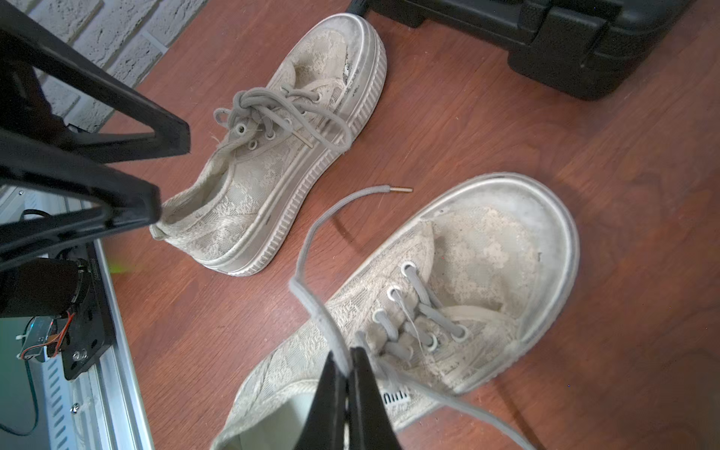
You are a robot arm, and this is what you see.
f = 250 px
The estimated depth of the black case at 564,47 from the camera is 15.4 cm.
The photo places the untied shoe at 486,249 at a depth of 14.0 cm.
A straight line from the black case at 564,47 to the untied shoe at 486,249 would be 12.7 cm long.
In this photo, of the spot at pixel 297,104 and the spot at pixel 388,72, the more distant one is the spot at pixel 388,72.
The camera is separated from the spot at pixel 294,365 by 14.2 cm.
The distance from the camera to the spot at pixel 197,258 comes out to 20.3 cm.
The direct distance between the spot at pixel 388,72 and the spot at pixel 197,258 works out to 22.6 cm.
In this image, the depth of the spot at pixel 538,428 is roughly 14.8 cm.
